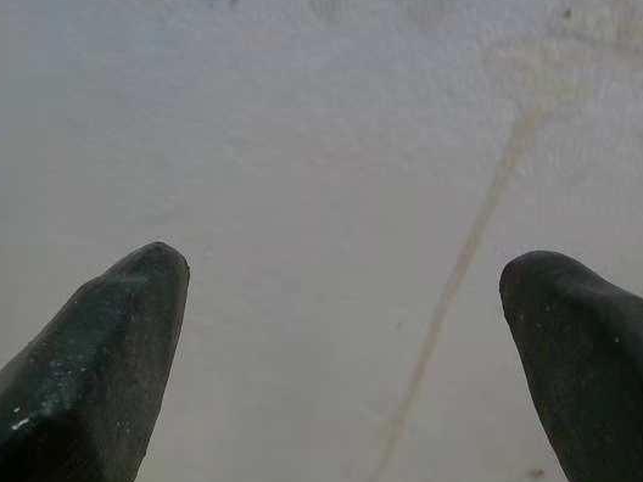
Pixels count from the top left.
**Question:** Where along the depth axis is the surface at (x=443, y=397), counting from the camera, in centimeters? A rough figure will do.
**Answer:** 41 cm.

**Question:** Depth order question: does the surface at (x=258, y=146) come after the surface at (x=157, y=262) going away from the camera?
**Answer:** Yes.

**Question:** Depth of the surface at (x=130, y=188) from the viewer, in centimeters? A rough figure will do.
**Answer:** 36 cm.

